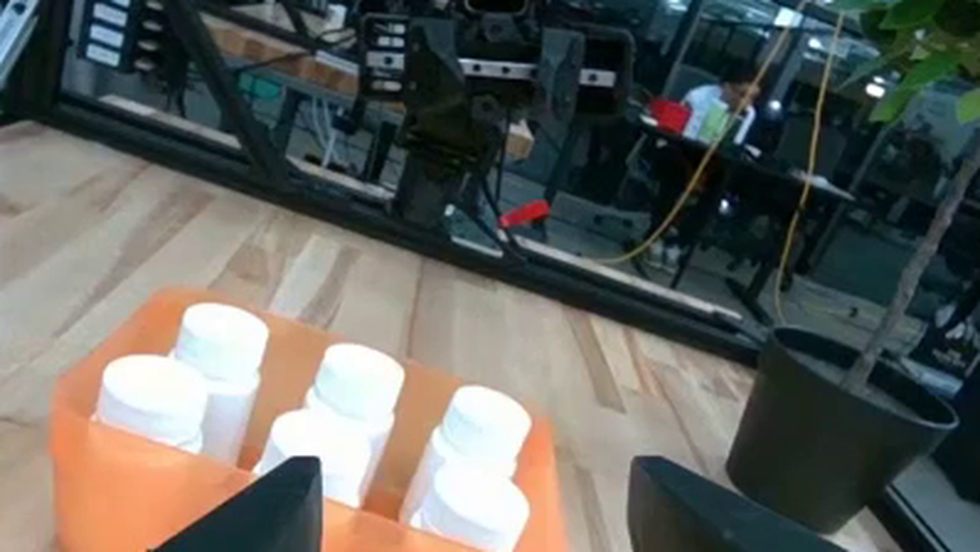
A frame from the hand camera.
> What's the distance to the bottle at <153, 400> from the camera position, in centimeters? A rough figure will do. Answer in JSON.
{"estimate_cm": 26}
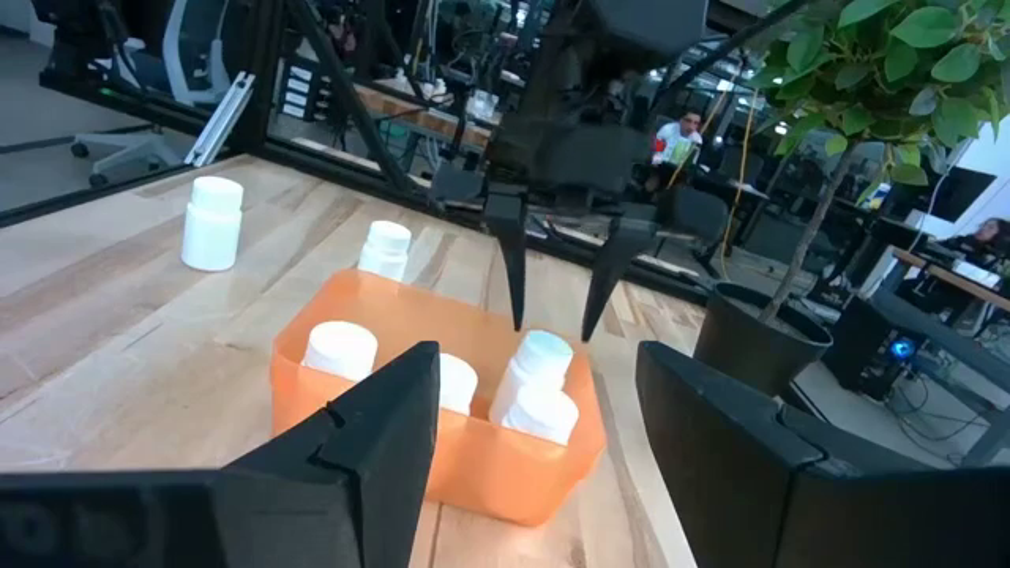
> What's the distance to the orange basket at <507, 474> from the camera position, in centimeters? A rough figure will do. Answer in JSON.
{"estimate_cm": 28}
